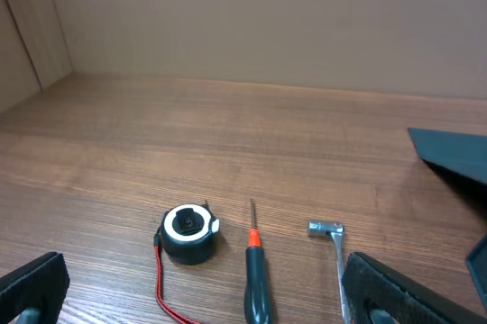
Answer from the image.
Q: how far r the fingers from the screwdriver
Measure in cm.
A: about 15.7 cm
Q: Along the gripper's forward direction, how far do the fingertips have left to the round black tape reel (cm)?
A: about 14.8 cm
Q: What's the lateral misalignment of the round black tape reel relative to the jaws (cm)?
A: left by 1.6 cm
